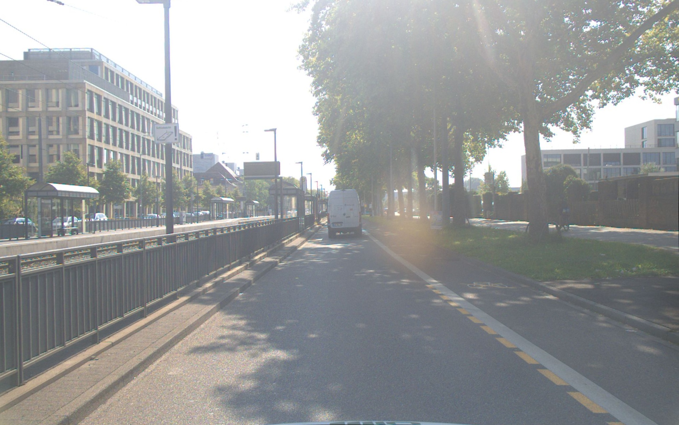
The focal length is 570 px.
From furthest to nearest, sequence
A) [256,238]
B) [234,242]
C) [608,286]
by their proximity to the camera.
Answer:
[256,238], [234,242], [608,286]

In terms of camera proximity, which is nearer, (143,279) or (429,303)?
(143,279)

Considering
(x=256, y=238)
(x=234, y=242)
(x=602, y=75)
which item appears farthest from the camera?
(x=602, y=75)

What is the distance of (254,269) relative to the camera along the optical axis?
14.2 meters

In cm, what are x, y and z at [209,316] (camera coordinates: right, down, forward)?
(-191, 144, 807)

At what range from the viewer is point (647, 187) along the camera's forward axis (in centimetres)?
2908

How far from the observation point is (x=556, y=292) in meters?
10.6

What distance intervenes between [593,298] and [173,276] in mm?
6736

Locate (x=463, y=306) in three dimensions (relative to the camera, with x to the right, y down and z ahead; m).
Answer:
(1.93, 1.52, 9.33)

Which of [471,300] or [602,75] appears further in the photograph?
[602,75]

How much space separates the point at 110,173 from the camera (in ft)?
239

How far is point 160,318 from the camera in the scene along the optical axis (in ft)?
24.1

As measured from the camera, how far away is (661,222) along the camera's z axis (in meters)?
27.9

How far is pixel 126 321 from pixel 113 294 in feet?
2.47

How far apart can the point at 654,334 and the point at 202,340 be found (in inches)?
222

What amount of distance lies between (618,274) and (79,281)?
10579 millimetres

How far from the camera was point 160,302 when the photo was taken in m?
8.02

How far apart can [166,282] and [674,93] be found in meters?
24.7

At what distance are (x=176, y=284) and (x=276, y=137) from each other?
16.4m

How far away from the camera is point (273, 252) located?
1984 cm

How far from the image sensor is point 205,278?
10.7 meters

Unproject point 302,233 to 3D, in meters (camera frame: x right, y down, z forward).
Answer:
(-2.59, 1.40, 34.55)

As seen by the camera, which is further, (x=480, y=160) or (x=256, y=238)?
(x=480, y=160)
